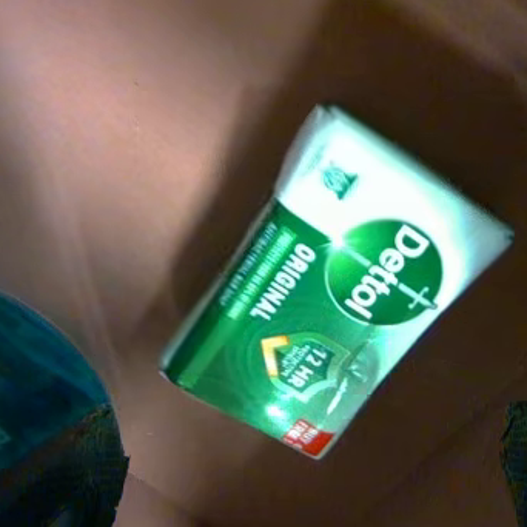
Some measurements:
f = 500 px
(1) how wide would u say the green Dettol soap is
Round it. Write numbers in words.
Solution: five centimetres
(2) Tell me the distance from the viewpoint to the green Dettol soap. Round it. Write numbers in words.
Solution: twelve centimetres
